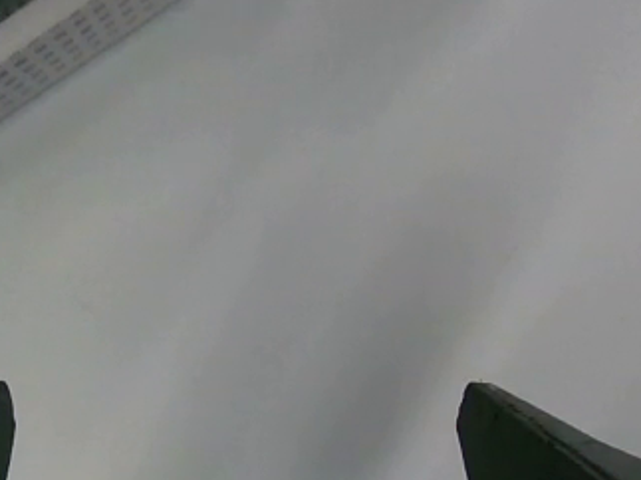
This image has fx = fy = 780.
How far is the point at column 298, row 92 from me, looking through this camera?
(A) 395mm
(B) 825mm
(A) 395mm

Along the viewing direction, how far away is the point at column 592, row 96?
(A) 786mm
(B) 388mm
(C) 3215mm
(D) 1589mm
(B) 388mm

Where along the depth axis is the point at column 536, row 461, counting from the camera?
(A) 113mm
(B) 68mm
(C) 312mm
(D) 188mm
(A) 113mm

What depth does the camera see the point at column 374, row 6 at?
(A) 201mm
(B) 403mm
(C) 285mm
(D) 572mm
(B) 403mm

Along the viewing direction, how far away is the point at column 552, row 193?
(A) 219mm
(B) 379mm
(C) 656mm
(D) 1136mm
(B) 379mm

